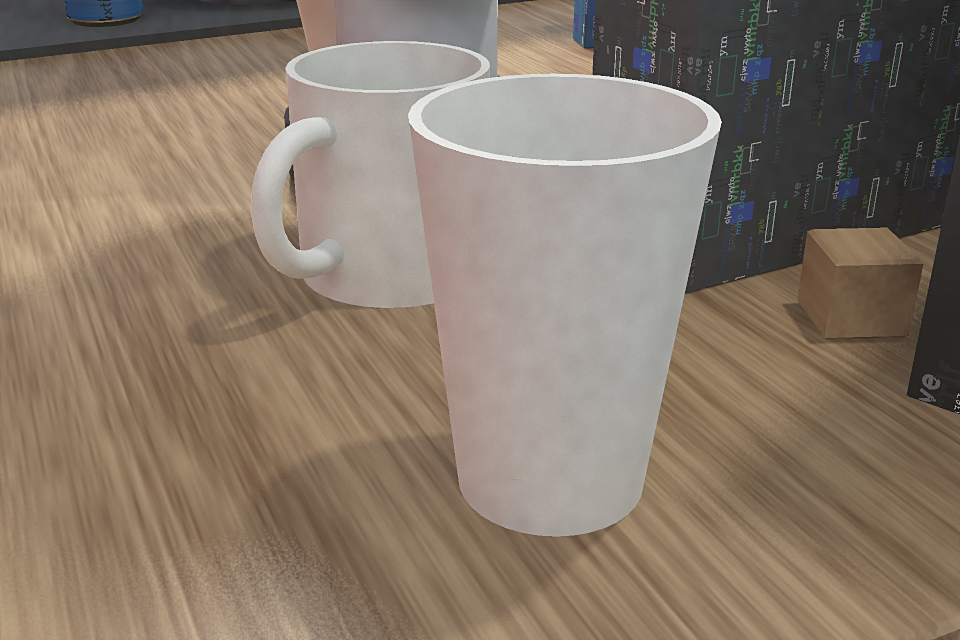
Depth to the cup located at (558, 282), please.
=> 0.247 m
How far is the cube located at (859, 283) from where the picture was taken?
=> 0.375 m
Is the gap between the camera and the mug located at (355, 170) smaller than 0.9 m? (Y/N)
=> Y
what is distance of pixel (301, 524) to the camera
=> 0.293 m
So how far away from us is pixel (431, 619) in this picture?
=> 0.261 m
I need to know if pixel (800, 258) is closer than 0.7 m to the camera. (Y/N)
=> Y
